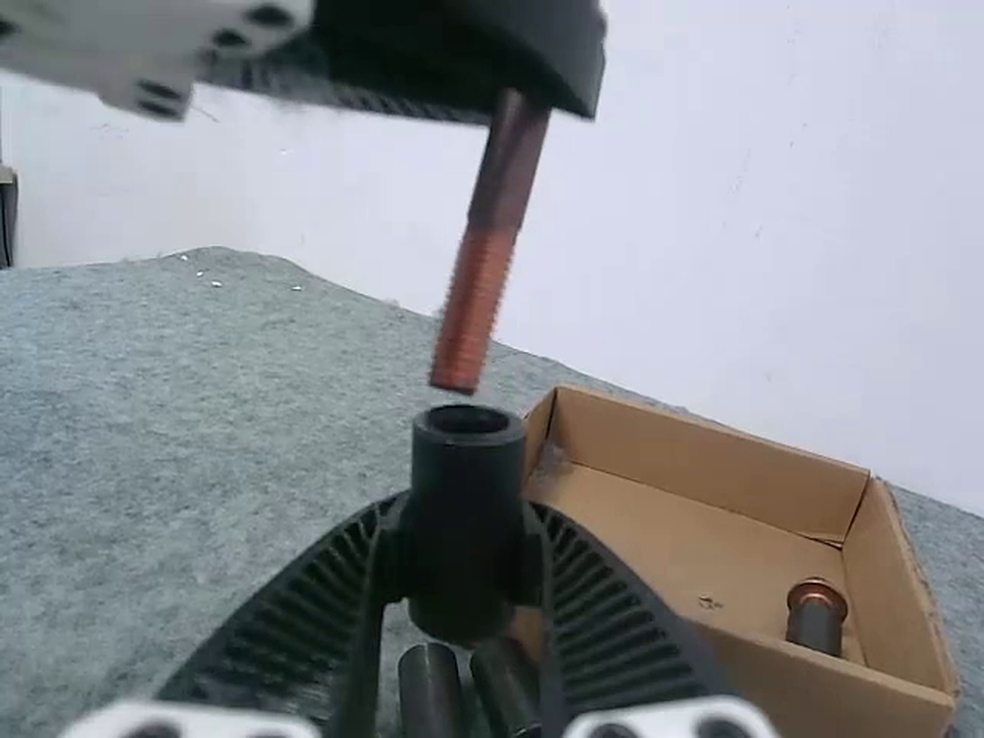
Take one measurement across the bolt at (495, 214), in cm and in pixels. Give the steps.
Actual size ≈ 4.5 cm
Opposite edges: (450, 389), (526, 99)
Size in the image = √((526 - 450)² + (389 - 99)²) = 300 px
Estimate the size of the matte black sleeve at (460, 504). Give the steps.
Actual size ≈ 3.9 cm
Opposite edges: (458, 643), (463, 403)
Size in the image = √((463 - 458)² + (643 - 403)²) = 240 px
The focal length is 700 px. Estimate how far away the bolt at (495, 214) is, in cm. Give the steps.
Distance from the camera = focal length × actual size / size in the image = 700 × 4.5 / 300 = 10.5 cm
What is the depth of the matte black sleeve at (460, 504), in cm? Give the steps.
Distance from the camera = focal length × actual size / size in the image = 700 × 3.9 / 240 = 11.4 cm
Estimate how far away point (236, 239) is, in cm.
67.2
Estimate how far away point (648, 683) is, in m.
0.08
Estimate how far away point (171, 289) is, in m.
0.55
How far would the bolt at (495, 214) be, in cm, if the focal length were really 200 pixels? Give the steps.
Distance from the camera = focal length × actual size / size in the image = 200 × 4.5 / 300 = 3.0 cm
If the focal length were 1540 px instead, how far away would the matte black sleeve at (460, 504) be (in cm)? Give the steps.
Distance from the camera = focal length × actual size / size in the image = 1540 × 3.9 / 240 = 25.0 cm
